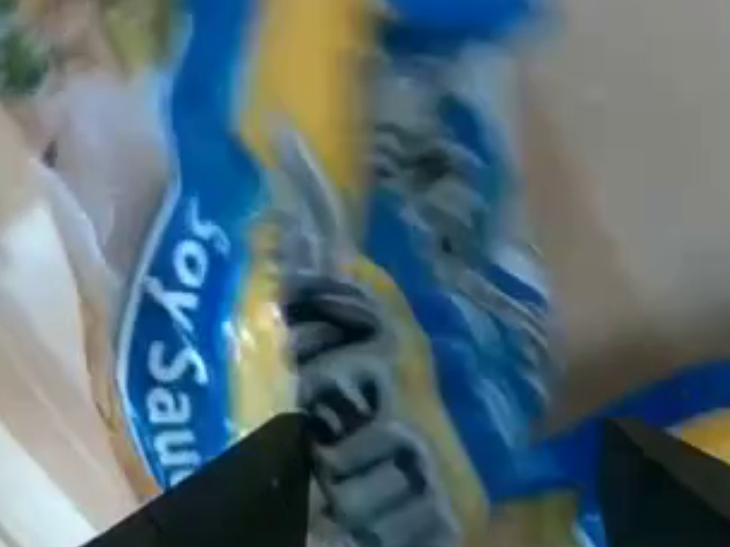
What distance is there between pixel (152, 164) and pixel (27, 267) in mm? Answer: 83 mm
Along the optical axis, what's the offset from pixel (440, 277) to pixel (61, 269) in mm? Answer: 61 mm
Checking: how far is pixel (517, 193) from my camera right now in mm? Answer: 124 mm
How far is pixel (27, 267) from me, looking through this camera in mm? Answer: 175 mm
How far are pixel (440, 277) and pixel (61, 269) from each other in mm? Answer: 98 mm
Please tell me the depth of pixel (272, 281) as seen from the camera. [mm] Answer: 105 mm
